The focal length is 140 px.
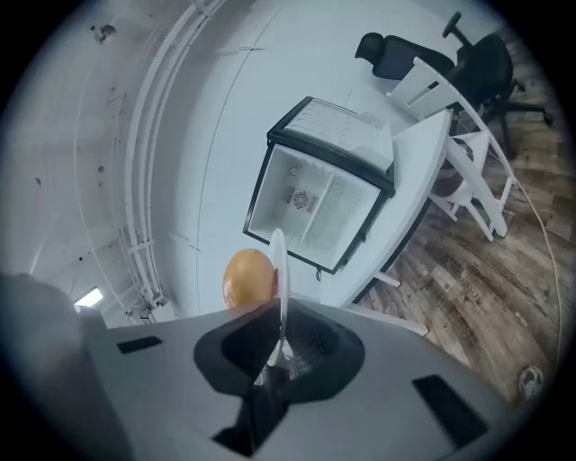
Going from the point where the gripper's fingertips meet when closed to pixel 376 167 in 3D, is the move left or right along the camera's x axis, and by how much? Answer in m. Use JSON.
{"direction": "right", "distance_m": 0.304}

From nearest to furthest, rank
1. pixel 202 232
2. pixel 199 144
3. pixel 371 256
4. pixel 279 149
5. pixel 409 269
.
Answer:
1. pixel 371 256
2. pixel 279 149
3. pixel 409 269
4. pixel 199 144
5. pixel 202 232

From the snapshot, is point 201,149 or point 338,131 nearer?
point 338,131

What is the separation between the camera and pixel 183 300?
236.6 centimetres

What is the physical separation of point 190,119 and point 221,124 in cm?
47.2

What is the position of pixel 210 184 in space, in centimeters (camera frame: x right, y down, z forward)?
(-79.1, -49.5, 127.9)

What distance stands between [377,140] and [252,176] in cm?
98.4

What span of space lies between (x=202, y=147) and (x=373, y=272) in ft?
5.594

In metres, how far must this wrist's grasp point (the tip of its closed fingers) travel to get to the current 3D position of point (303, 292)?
1.532

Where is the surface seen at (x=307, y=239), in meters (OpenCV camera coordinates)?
(0.116, 0.042, 0.725)

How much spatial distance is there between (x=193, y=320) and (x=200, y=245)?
190.1 cm

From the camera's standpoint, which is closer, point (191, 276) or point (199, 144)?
point (199, 144)

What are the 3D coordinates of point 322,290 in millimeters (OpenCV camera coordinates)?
(198, 318, 686)

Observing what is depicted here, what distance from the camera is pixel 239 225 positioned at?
4.447ft

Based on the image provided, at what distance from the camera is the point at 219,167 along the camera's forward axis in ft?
3.905

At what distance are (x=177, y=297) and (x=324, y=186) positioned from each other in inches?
141.11

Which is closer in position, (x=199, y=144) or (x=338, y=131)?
(x=338, y=131)

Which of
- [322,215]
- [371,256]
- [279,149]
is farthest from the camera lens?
[322,215]

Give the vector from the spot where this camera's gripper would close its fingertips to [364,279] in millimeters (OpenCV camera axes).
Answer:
(275, 112, 309)

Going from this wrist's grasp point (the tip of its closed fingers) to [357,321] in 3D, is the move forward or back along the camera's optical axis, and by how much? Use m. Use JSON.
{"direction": "back", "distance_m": 0.041}

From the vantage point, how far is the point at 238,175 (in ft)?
3.851

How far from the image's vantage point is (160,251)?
197.9cm

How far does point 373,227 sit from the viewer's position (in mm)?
459

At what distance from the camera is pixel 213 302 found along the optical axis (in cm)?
200.7

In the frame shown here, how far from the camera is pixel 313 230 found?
2.413 feet

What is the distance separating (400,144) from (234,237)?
1.508 meters

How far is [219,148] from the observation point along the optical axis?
1115mm
